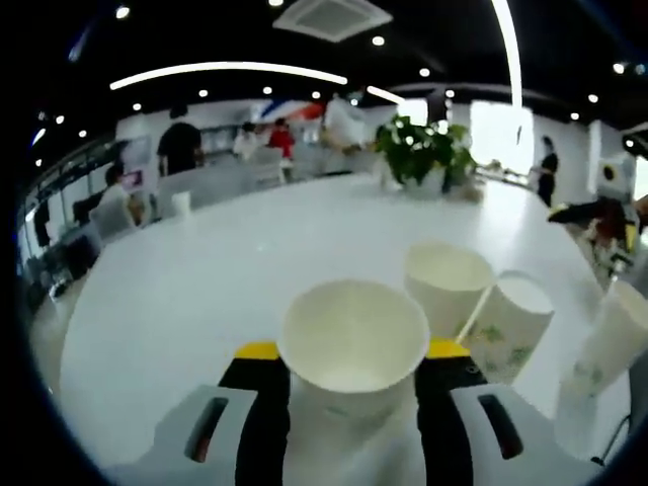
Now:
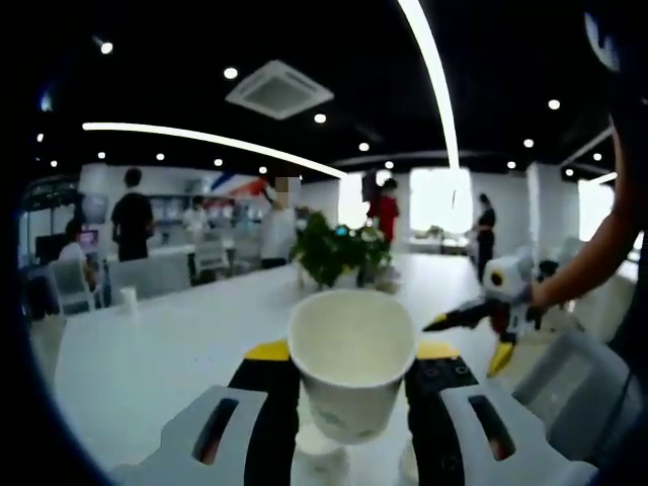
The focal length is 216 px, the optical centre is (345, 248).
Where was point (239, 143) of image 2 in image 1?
[290, 68]
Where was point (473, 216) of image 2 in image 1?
[534, 157]
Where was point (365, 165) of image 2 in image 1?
[424, 92]
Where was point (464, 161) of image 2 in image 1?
[527, 101]
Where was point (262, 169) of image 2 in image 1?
[315, 94]
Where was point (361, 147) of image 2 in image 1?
[422, 72]
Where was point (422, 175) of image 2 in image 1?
[483, 109]
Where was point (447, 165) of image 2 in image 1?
[509, 102]
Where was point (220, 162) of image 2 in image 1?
[269, 90]
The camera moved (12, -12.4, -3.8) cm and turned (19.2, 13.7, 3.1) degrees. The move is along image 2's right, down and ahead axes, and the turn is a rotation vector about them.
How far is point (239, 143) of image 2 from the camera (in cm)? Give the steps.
Same point in image 1: (290, 68)
Lens distortion: too large to triangulate
Estimated depth ≈ 312.6 cm
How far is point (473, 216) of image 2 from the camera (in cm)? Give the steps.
Same point in image 1: (534, 157)
Lens distortion: too large to triangulate
Estimated depth ≈ 433.6 cm
